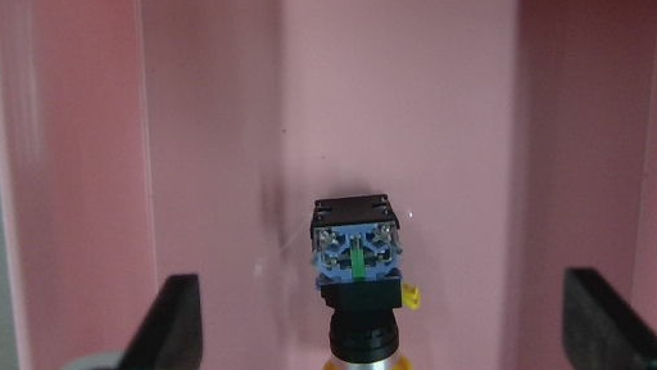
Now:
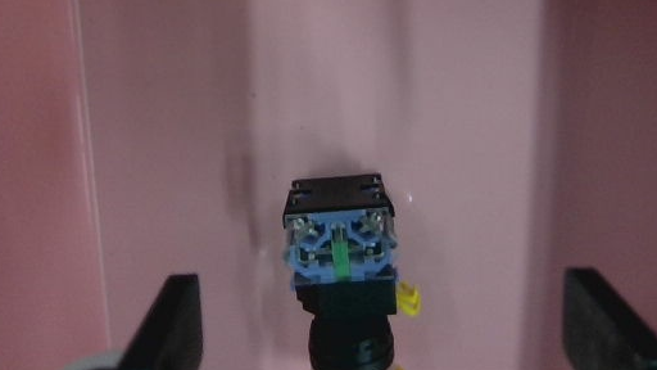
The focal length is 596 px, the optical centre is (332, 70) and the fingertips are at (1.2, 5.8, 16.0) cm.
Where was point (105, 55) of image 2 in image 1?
[165, 99]
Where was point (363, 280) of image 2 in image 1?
[375, 280]
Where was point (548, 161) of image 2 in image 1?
[521, 183]
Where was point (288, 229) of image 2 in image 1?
[314, 239]
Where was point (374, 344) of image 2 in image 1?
[383, 333]
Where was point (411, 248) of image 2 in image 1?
[412, 255]
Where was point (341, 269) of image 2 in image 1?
[358, 271]
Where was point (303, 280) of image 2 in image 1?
[327, 280]
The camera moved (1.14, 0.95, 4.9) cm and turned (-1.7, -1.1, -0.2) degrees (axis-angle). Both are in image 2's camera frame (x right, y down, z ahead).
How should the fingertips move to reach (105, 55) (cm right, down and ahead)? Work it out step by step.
Same point in image 1: (165, 99)
Lens distortion: small
Corrected for the turn = (165, 99) rotated by (1.7, 1.1, 0.2) degrees = (177, 81)
Disparity in x = 177 − 105 = 72 px
Pixels from centre = 177 − 332 = -155 px
Depth = (focal length × move right − pixels from centre × move ahead) / disparity = (596 × 1.14 − (-155) × 4.9) / 72 = (679.44 − (-759.5)) / 72 = 1438.94 / 72 = 20.0 cm
Right of the camera = (x − centre x) × depth / focal length = (105 − 332) × 20.0 / 596 = -7.6 cm
Down from the camera = (y − centre y) × depth / focal length = (55 − 70) × 20.0 / 596 = -0.5 cm
From the fingertips = (right, down, depth) − fingertips = (-7.6, -0.5, 20.0) − (1.2, 5.8, 16.0) = (-8.8, -6.3, 4.0) cm
Between the fingers? no
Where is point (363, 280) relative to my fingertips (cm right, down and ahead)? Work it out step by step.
Same point in image 1: (375, 280)
Lens distortion: small
Corrected for the turn = (375, 280) rotated by (1.7, 1.1, 0.2) degrees = (385, 261)
Disparity in x = 385 − 363 = 22 px
Pixels from centre = 385 − 332 = 53 px
Depth = (focal length × move right − pixels from centre × move ahead) / disparity = (596 × 1.14 − 53 × 4.9) / 22 = (679.44 − 259.7) / 22 = 419.74 / 22 = 19.1 cm
Right of the camera = (x − centre x) × depth / focal length = (363 − 332) × 19.1 / 596 = 1.0 cm
Down from the camera = (y − centre y) × depth / focal length = (280 − 70) × 19.1 / 596 = 6.7 cm
From the fingertips = (right, down, depth) − fingertips = (1.0, 6.7, 19.1) − (1.2, 5.8, 16.0) = (-0.2, 0.9, 3.1) cm
Between the fingers? no
